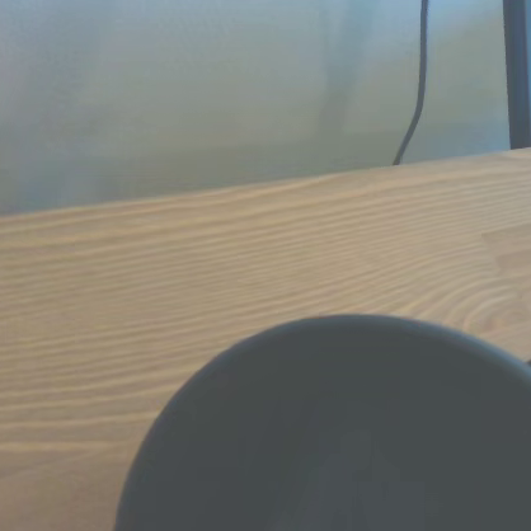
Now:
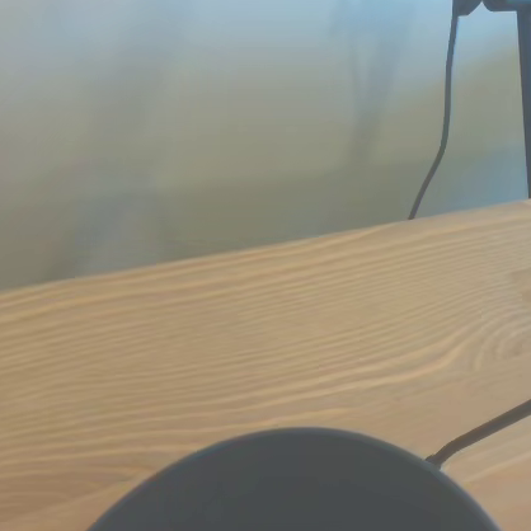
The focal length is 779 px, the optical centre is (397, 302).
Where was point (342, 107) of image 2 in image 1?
[310, 66]
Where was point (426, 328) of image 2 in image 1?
[377, 297]
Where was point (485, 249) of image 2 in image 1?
[454, 206]
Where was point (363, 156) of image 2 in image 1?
[336, 124]
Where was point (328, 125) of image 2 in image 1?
[295, 86]
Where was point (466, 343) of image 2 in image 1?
[427, 316]
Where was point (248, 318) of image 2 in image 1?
[147, 280]
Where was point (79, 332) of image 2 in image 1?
out of view
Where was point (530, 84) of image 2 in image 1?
[512, 26]
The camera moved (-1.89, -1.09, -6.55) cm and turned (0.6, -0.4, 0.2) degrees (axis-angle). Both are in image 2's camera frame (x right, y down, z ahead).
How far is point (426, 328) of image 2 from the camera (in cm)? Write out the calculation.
Same point in image 1: (377, 297)
Lens distortion: small
Without the rotation = (377, 297) rotated by (-0.6, 0.4, -0.2) degrees = (382, 305)
Disparity in x = 382 − 426 = -44 px
Pixels from centre = 382 − 397 = -15 px
Depth = (focal length × move right − pixels from centre × move ahead) / disparity = (779 × (-1.89) − (-15) × (-6.55)) / (-44) = (-1472.31 − 98.25) / (-44) = -1570.56 / (-44) = 35.7 cm
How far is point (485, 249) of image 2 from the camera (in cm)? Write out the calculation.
Same point in image 1: (454, 206)
Lens distortion: small
Without the rotation = (454, 206) rotated by (-0.6, 0.4, -0.2) degrees = (459, 214)
Disparity in y = 214 − 249 = -35 px
Pixels from centre = 214 − 302 = -88 px
Depth = (focal length × move down − pixels from centre × move ahead) / disparity = (779 × (-1.09) − (-88) × (-6.55)) / (-35) = (-849.11 − 576.4) / (-35) = -1425.51 / (-35) = 40.7 cm
